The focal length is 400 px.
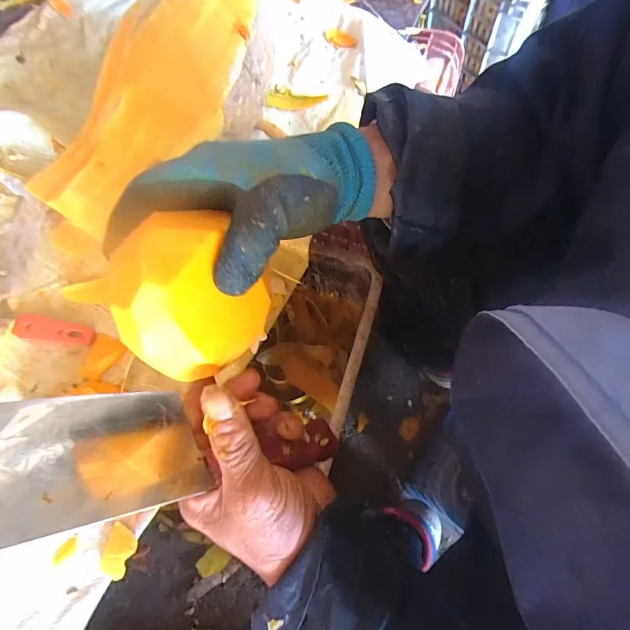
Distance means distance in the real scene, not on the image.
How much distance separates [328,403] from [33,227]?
432mm

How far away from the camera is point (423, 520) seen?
0.616 m

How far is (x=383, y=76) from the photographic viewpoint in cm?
54.6

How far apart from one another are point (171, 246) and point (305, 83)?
42.7cm

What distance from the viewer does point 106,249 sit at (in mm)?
246

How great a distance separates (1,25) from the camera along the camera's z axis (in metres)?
0.546

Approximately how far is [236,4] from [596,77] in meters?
0.339

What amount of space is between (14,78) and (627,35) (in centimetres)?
63.8

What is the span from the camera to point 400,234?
0.945 feet

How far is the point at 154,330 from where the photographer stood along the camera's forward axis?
220 millimetres

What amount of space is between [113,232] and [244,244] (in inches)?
3.39

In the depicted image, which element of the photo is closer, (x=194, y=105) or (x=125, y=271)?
(x=125, y=271)

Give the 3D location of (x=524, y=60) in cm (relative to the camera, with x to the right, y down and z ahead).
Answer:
(15.7, -19.0, 28.4)

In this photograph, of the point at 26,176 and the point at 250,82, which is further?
the point at 26,176

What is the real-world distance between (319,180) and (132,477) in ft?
0.669

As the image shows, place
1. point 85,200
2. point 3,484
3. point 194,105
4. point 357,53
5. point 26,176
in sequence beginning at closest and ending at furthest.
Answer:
1. point 3,484
2. point 85,200
3. point 194,105
4. point 26,176
5. point 357,53

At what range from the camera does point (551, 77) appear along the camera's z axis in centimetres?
25.9

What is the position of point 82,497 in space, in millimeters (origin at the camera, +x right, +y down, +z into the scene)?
(-118, 93, 212)

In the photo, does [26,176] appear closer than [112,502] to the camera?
No

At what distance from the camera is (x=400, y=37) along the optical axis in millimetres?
562

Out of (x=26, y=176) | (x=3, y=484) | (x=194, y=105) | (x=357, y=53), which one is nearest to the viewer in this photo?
(x=3, y=484)

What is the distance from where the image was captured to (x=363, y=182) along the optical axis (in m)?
0.271

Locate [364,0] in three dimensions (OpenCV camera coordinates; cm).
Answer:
(7.6, -47.1, 58.1)
